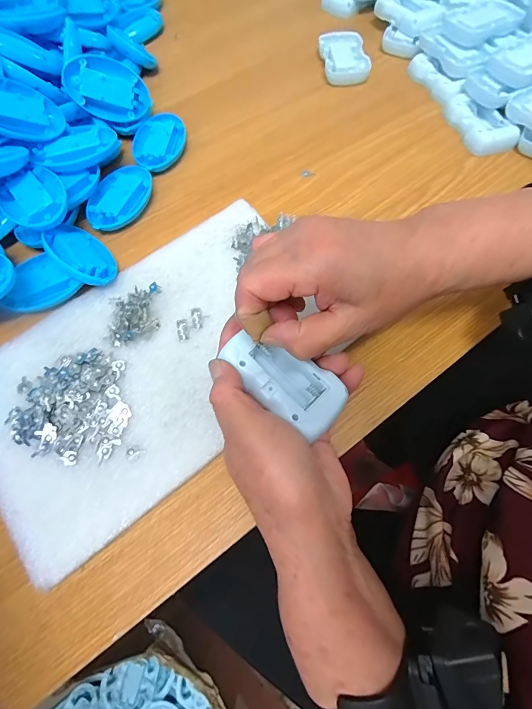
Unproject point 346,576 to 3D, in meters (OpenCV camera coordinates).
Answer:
(0.043, 0.119, 0.196)

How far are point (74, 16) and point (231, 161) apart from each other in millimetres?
286

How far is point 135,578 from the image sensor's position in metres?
0.244

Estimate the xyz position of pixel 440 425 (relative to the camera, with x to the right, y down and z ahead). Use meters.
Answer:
(0.266, 0.108, 0.558)

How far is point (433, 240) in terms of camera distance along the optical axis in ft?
0.704

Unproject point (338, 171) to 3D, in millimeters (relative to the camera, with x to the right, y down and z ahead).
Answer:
(80, -201, 404)

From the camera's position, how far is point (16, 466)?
26.7cm

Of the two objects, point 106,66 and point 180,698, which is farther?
point 180,698

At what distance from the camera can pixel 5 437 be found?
0.276m

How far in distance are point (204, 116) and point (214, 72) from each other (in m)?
0.104

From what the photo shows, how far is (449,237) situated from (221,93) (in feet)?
1.334

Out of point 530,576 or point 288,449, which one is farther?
point 530,576

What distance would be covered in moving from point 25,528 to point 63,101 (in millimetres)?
413

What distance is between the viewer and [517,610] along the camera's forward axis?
207 millimetres

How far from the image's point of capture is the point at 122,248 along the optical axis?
1.182ft

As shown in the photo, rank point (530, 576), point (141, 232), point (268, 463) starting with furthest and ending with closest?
point (141, 232)
point (530, 576)
point (268, 463)

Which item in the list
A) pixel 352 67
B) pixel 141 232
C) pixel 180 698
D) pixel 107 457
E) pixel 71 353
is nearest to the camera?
pixel 107 457

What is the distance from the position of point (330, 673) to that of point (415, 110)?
0.551 metres

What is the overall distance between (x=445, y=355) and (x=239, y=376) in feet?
0.599

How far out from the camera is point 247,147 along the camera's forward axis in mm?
431

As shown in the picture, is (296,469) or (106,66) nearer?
(296,469)

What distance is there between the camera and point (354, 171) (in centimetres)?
40.4

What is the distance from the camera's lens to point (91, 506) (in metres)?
0.255
